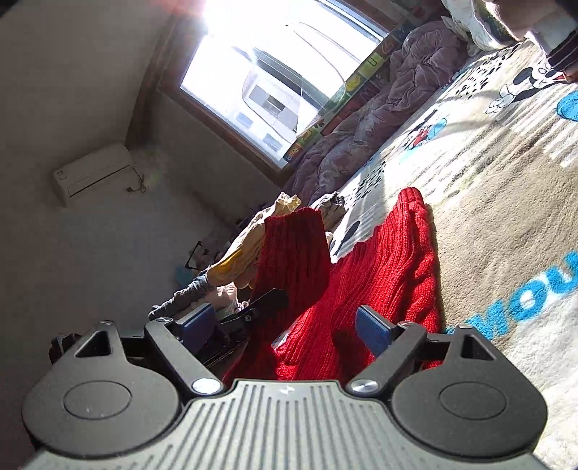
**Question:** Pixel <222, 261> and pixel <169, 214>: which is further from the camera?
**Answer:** pixel <169, 214>

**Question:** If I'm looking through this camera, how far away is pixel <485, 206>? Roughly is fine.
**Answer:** 22 centimeters

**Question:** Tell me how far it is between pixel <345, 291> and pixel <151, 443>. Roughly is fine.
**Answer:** 33 centimeters

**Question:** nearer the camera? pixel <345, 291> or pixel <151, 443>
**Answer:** pixel <151, 443>

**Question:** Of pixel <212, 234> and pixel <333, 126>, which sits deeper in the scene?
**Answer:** pixel <212, 234>

